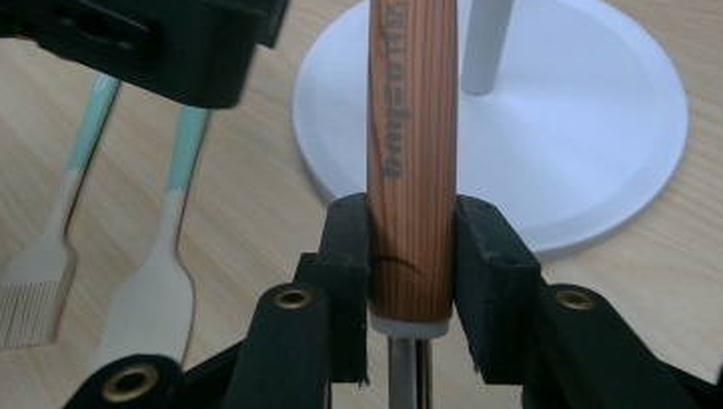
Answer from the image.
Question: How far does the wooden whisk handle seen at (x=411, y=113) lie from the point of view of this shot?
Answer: 0.080 m

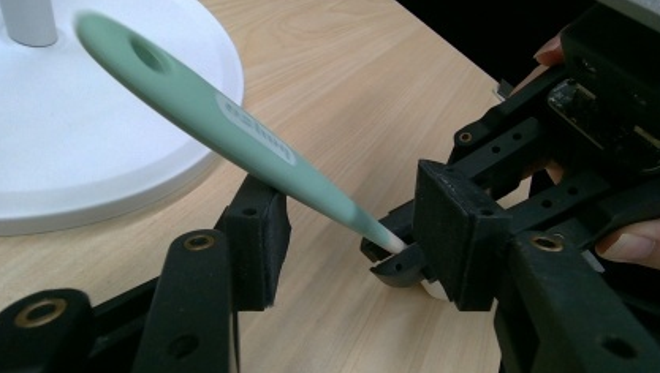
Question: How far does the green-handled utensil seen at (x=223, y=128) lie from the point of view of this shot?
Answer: 0.070 m

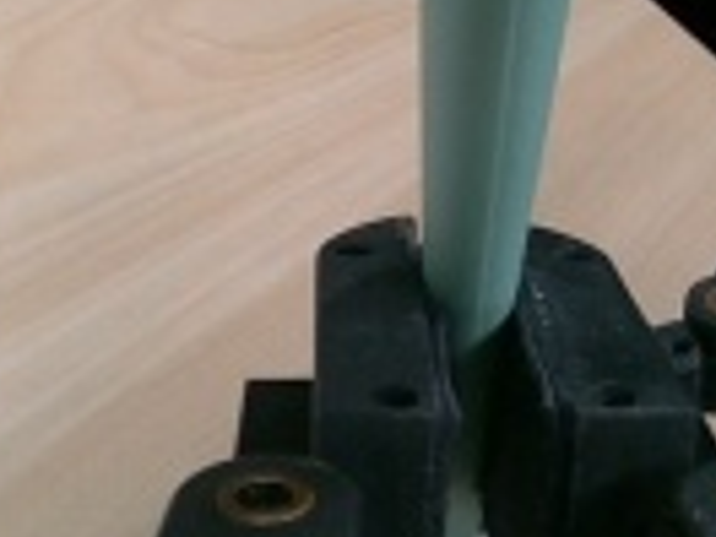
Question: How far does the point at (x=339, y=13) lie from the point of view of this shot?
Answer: 0.339 m

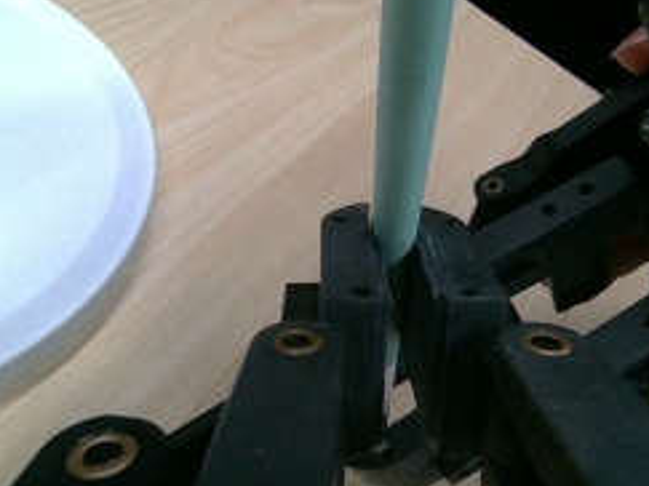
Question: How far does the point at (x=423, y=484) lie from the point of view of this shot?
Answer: 0.135 m

